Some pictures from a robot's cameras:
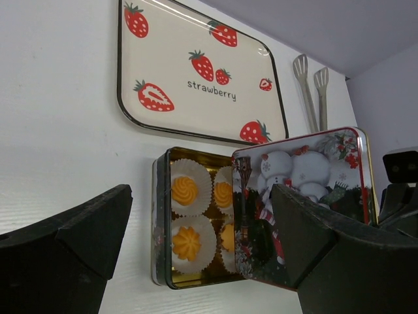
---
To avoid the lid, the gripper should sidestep left.
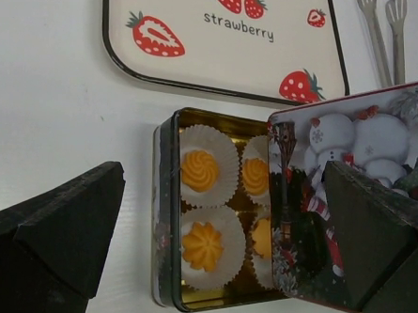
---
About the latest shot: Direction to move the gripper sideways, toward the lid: right.
